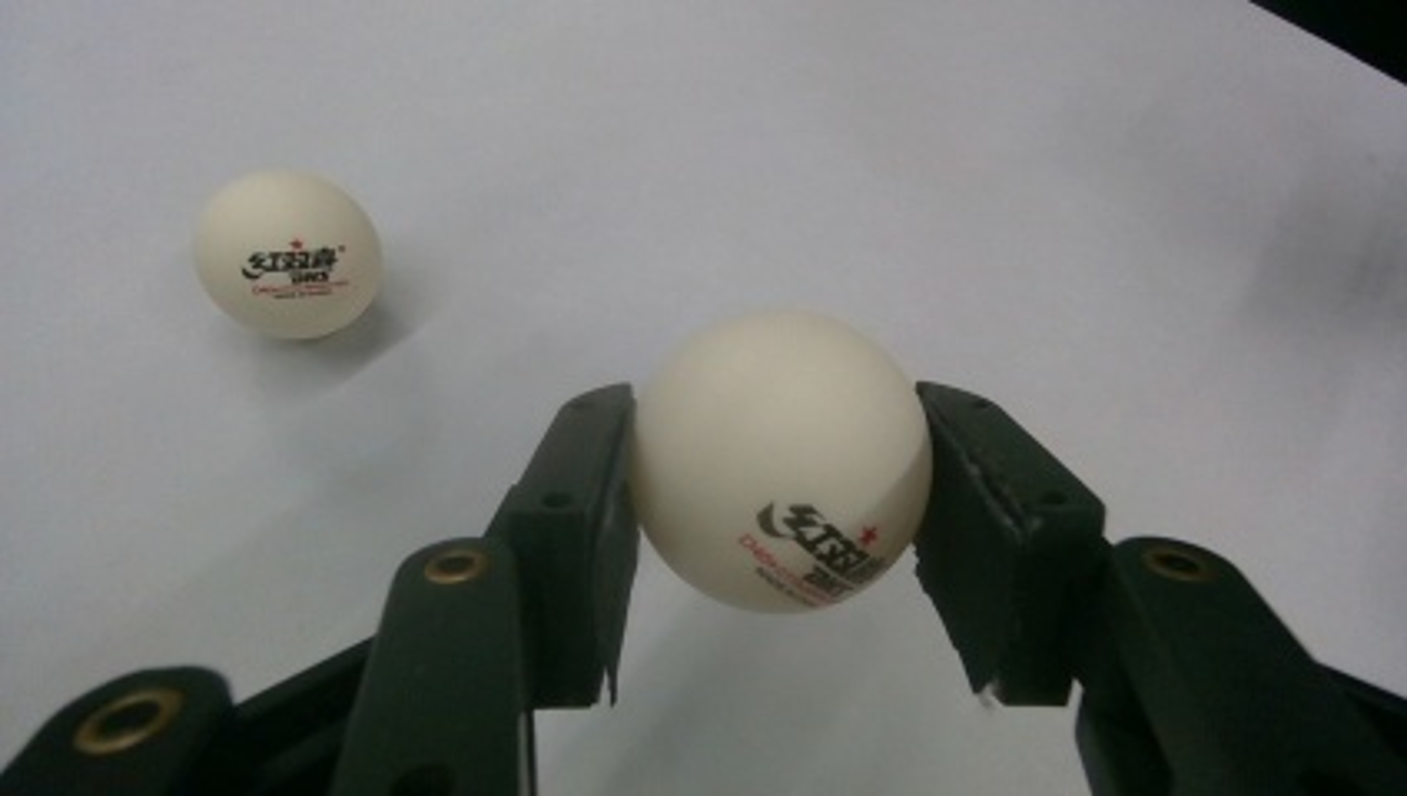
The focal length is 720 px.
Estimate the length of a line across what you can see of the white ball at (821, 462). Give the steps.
Physical size ~ 3.3 cm
Endpoints: (632, 462), (930, 462)
Apparent size = 930 - 632 = 298 px
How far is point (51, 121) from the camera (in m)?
0.205
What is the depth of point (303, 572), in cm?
15.7
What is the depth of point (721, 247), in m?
0.228
